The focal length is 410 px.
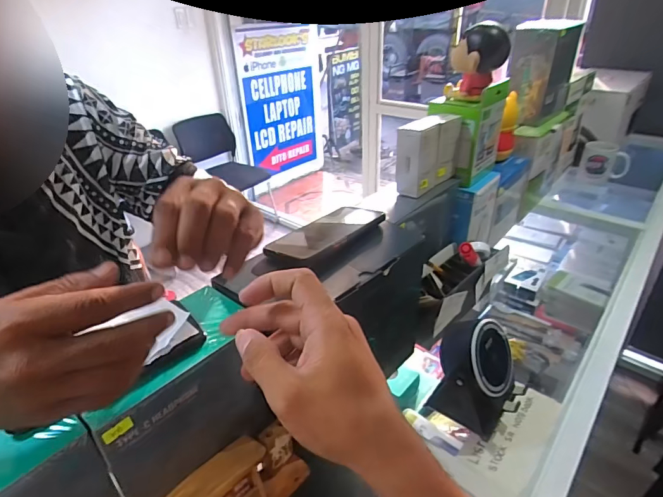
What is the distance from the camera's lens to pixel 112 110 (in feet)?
1.888

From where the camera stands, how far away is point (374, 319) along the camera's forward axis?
497mm

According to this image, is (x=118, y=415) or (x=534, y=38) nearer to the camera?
(x=118, y=415)

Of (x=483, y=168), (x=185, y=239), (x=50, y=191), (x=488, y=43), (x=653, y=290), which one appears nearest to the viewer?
(x=185, y=239)

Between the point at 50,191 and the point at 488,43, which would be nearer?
the point at 50,191

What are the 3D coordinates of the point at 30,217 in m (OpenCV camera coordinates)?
(-0.349, -0.036, 0.481)

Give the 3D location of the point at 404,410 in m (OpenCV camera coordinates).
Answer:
(0.136, 0.301, 0.773)

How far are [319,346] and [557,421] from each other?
43.6 centimetres

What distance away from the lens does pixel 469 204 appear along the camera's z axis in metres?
0.721

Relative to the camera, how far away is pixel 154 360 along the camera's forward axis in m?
0.350

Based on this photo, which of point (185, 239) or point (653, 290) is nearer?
point (185, 239)

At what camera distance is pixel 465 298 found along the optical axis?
676mm

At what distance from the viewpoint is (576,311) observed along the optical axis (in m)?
1.014

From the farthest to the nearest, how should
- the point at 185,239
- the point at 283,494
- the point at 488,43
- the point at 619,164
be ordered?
the point at 619,164 > the point at 488,43 > the point at 283,494 > the point at 185,239

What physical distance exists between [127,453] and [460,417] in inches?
14.47

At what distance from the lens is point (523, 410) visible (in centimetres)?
55.8

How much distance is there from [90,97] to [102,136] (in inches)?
2.19

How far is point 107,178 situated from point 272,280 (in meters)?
0.398

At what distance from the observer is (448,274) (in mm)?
659

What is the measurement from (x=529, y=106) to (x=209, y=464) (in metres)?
0.999

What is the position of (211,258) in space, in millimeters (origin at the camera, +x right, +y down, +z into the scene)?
(-93, 8, 321)

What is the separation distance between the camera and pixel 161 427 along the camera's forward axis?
346 mm

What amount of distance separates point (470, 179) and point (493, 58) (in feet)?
0.640
